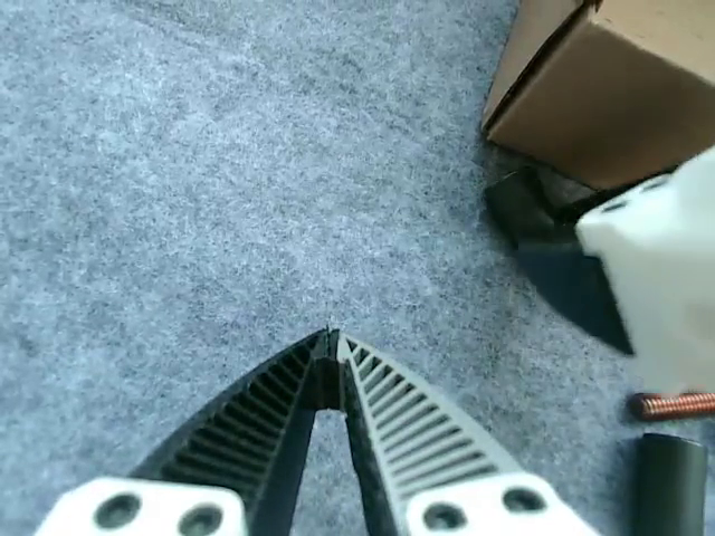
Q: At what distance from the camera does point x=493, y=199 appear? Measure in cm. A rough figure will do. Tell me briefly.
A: 17 cm or so.
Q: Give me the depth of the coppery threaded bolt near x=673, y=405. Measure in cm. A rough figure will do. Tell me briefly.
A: 16 cm.
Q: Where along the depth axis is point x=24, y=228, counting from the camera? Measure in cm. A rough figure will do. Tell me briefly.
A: It's roughly 15 cm from the lens.
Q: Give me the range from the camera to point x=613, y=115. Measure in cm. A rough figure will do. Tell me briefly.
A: Around 15 cm.
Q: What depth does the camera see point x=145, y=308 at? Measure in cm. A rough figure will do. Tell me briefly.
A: Depth: 15 cm.
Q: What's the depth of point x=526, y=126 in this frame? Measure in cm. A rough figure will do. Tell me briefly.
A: Point x=526, y=126 sits about 17 cm away.
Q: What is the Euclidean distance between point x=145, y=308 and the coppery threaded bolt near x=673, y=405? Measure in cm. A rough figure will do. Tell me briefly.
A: Around 17 cm.
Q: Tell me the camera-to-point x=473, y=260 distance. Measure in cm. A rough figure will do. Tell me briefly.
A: Approximately 17 cm.
